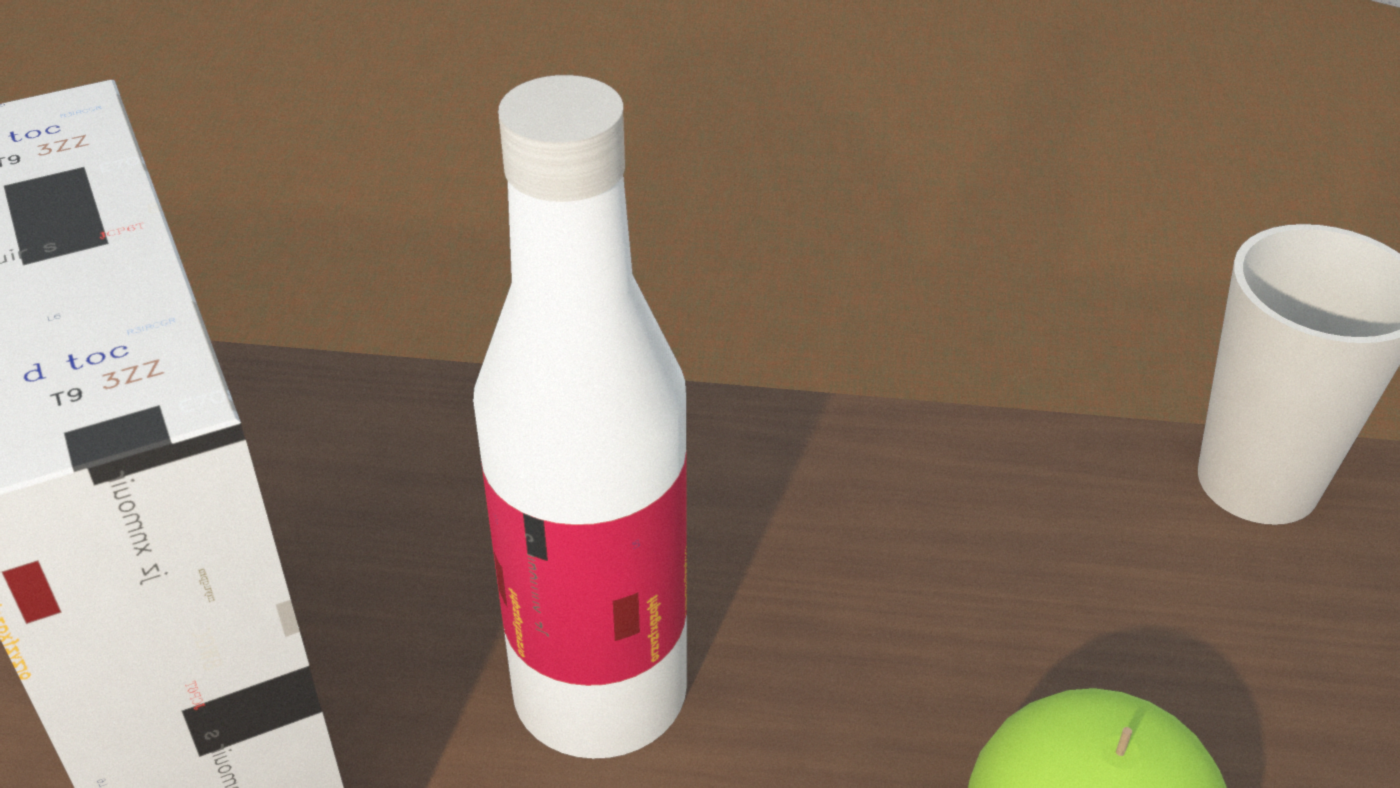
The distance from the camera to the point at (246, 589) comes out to 36 cm.
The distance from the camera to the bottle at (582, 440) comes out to 40 cm.
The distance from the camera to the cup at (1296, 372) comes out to 52 cm.
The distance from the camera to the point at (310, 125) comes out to 223 cm.
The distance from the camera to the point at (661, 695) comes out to 49 cm.
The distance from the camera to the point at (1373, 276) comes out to 55 cm.
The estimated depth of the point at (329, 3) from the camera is 249 cm.
